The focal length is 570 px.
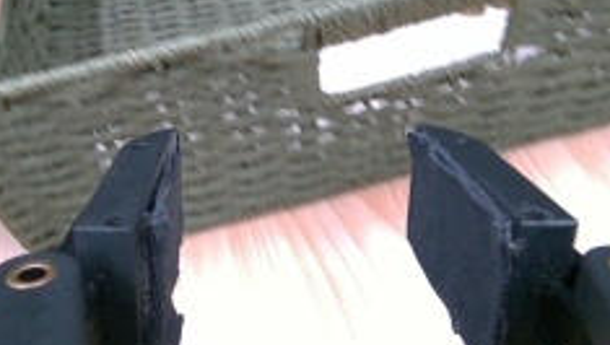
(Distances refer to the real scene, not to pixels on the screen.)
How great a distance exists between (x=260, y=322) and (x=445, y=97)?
0.132 m

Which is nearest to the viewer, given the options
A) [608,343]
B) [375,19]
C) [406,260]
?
[608,343]

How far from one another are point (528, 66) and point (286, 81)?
11.3cm

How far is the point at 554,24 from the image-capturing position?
0.244m

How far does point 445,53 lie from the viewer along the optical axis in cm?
34.2

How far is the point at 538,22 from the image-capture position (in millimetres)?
241

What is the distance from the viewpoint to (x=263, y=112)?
235 millimetres

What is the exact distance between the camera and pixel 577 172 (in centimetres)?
30.4

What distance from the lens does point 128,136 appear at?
0.733 ft

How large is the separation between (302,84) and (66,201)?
116mm

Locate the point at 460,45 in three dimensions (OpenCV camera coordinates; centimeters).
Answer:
(9.3, -7.7, 34.6)

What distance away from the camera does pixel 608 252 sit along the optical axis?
0.074m

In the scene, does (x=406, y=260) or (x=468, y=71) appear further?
(x=406, y=260)

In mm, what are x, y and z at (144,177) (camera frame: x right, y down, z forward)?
(-24, 1, 82)

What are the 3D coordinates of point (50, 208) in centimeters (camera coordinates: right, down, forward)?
(-11.3, 1.6, 24.2)

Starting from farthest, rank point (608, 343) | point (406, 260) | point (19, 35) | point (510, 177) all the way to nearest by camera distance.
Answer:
point (19, 35) > point (406, 260) > point (510, 177) > point (608, 343)

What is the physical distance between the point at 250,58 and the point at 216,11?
190 mm

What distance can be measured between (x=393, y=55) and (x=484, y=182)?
268 mm

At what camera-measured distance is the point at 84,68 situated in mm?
194

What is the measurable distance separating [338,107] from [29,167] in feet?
0.432

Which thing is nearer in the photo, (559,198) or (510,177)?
(510,177)

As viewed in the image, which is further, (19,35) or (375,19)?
(19,35)

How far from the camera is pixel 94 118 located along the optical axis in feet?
0.691
